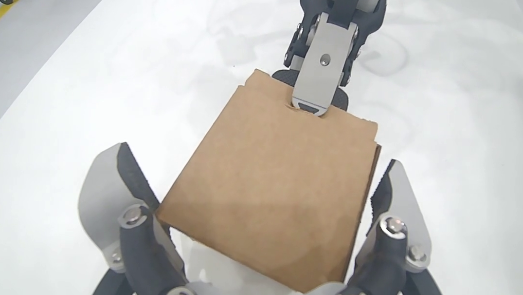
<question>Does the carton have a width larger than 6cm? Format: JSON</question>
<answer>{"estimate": true}</answer>
